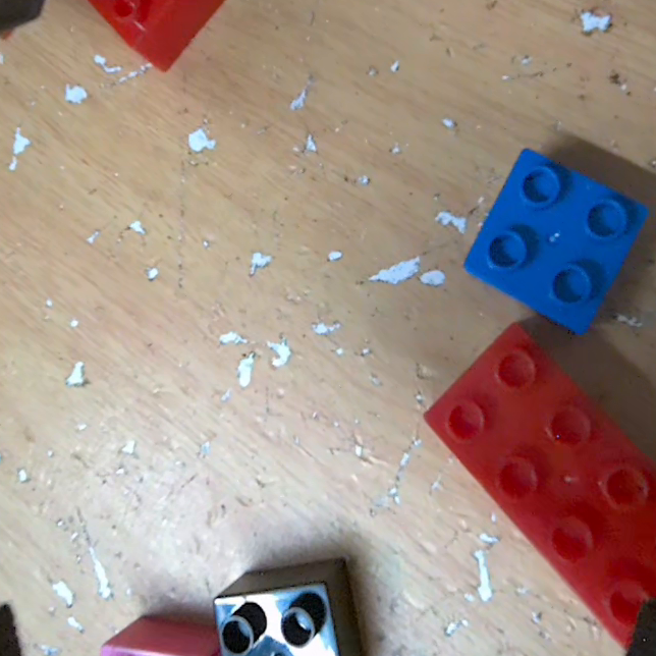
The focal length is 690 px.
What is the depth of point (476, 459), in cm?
16.0
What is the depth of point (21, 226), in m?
0.229
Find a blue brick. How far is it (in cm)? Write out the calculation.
Location: (562, 225)
Endpoints: (523, 303), (588, 177)
Size in pixels = √((588 − 523)² + (303 − 177)²) = 142 px
Physical size ≈ 3.1 cm
Distance from the camera = focal length × physical size / size in pixels = 690 × 3.1 / 142 = 15.1 cm
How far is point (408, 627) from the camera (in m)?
0.179
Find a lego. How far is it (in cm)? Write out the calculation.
Location: (583, 493)
Endpoints: (524, 533), (625, 436)
Size in pixels = √((625 − 524)² + (533 − 436)²) = 140 px
Physical size ≈ 3.0 cm
Distance from the camera = focal length × physical size / size in pixels = 690 × 3.0 / 140 = 14.8 cm
